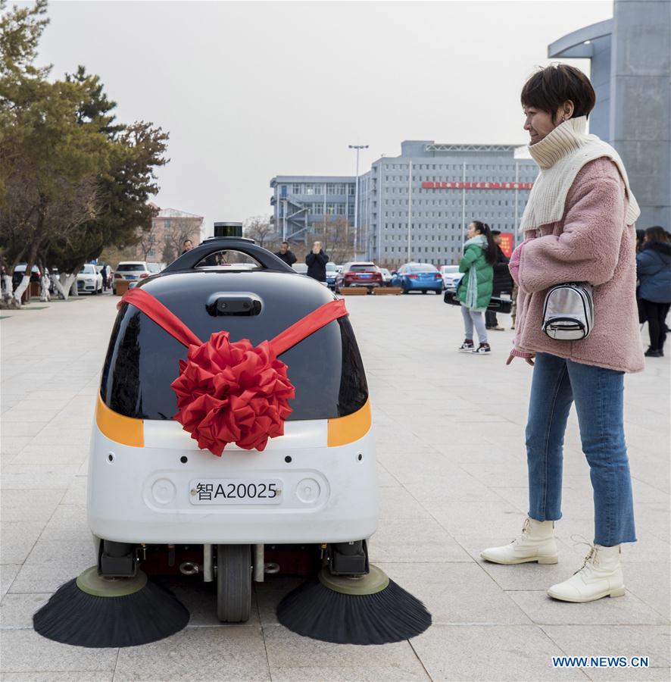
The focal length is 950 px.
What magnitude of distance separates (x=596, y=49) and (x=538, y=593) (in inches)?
1205

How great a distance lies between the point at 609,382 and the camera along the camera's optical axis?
3.81 metres

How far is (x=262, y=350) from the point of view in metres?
3.36

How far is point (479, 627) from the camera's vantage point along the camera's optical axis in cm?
361

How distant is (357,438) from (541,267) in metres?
1.07

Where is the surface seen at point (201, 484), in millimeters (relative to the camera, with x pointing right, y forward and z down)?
(-475, 3359, 507)

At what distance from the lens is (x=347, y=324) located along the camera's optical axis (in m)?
3.79

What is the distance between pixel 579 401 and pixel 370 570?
1.09 metres

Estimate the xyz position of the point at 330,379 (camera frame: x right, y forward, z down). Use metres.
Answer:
(-0.02, 3.58, 0.14)

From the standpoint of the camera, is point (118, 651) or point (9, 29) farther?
point (9, 29)

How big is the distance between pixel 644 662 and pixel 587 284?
1431 millimetres

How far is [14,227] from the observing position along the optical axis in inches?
1210

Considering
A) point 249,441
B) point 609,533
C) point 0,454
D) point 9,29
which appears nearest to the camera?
point 249,441

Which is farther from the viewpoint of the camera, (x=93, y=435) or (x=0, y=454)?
(x=0, y=454)

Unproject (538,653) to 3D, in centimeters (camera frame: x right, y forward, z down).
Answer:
(72, 336, 110)

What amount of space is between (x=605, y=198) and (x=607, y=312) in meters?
0.45

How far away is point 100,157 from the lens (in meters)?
27.0

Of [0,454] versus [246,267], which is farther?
[0,454]

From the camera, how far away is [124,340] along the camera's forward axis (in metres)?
3.60

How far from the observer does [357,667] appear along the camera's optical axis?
323cm

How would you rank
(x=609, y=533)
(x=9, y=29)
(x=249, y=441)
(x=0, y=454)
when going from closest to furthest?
(x=249, y=441) → (x=609, y=533) → (x=0, y=454) → (x=9, y=29)

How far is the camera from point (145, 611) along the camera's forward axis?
356 cm

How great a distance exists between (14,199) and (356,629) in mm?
28335
